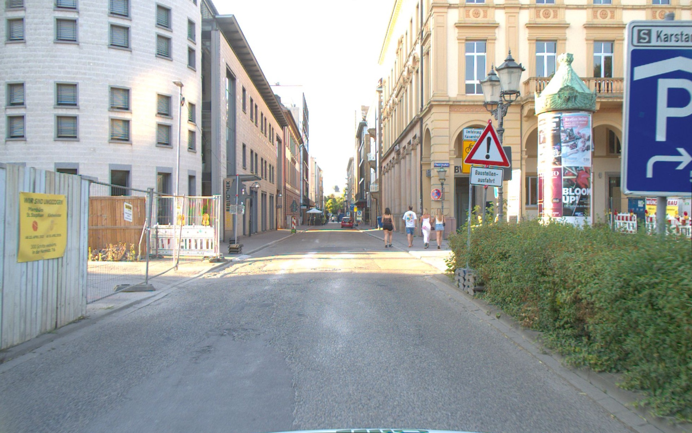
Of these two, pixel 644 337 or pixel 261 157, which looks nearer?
pixel 644 337

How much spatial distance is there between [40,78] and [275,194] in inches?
1454

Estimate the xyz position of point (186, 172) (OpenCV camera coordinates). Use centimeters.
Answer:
(-746, -172, 2619)

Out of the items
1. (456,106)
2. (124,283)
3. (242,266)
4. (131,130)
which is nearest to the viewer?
(124,283)

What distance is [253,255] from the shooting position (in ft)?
74.0

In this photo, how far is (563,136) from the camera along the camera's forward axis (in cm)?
1486

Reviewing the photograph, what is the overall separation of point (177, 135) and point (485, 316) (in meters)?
20.0

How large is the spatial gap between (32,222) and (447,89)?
88.6ft

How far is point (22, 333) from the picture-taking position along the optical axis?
6.85 meters

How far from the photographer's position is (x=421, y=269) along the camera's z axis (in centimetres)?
1575

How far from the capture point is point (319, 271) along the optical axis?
14.7 m

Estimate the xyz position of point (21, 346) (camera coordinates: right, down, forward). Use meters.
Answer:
(-3.83, 1.47, 6.74)

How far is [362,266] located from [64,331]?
9435 mm

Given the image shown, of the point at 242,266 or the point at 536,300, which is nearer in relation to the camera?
the point at 536,300

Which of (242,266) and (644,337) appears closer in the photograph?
(644,337)

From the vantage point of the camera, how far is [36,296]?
7.17m

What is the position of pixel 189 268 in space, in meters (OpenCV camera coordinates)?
(-4.61, 1.49, 16.52)

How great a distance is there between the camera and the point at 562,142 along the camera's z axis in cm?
1460

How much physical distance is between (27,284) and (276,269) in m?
8.71

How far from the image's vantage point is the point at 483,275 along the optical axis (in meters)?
10.0

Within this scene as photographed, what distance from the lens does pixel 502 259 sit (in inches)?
341

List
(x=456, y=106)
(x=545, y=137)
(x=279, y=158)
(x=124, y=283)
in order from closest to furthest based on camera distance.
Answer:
(x=124, y=283) → (x=545, y=137) → (x=456, y=106) → (x=279, y=158)

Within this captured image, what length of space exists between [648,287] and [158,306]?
8.26 metres
